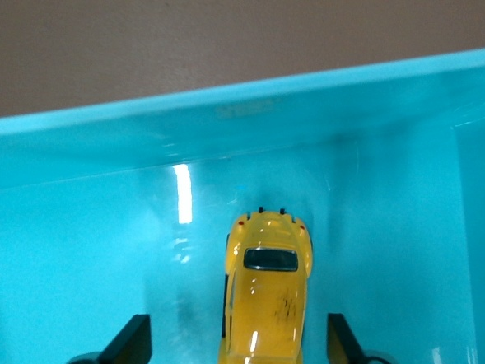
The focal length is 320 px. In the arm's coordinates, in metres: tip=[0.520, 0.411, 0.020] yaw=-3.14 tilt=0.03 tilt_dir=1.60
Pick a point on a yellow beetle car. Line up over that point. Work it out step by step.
Yellow beetle car: at (265, 301)
Spot straight below the gripper: (239, 321)
Offset right in the image ≈ 0.014 m
Offset up in the image ≈ 0.023 m
Image right, in the arm's axes = (cos(yaw), sin(yaw)) = (cos(-3.14), sin(-3.14)) = (-1.000, -0.002)
Image up, in the arm's axes = (-sin(yaw), cos(yaw)) = (0.002, -1.000)
Move = offset right * image right + offset up * image up = 0.014 * (-1.000, -0.002) + 0.023 * (0.002, -1.000) = (-0.014, -0.023) m
Target = tip + move = (0.520, 0.411) + (-0.014, -0.023) = (0.506, 0.388) m
Distance to move = sqrt((-0.014)^2 + (-0.023)^2) = 0.027 m
Lined up to begin with (within 0.02 m)? 0.027 >= 0.02, so no
